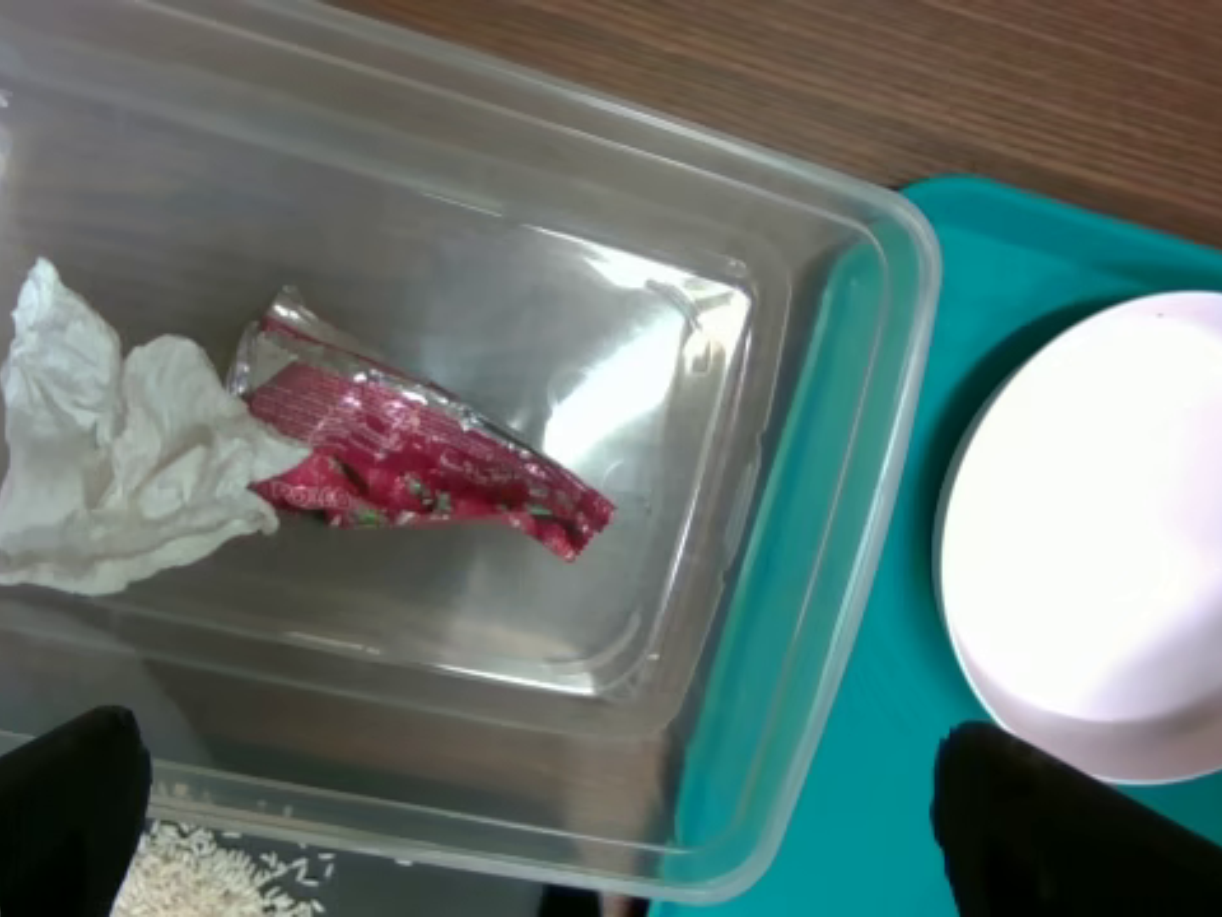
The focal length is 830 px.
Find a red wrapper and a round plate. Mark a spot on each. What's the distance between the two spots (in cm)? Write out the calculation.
Red wrapper: at (416, 462), depth ~ 25.9 cm
Round plate: at (1149, 505), depth ~ 31.9 cm
Difference across the image ~ 27.6 cm
Depth difference = 31.9 - 25.9 = 6.0 cm
Total distance = sqrt(difference across the image**2 + depth difference**2) = sqrt(27.6**2 + 6.0**2) = 28.2 cm
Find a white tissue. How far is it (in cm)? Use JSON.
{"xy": [143, 449], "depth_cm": 23.8}
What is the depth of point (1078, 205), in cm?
31.2
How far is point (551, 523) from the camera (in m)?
0.284
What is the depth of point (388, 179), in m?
0.279
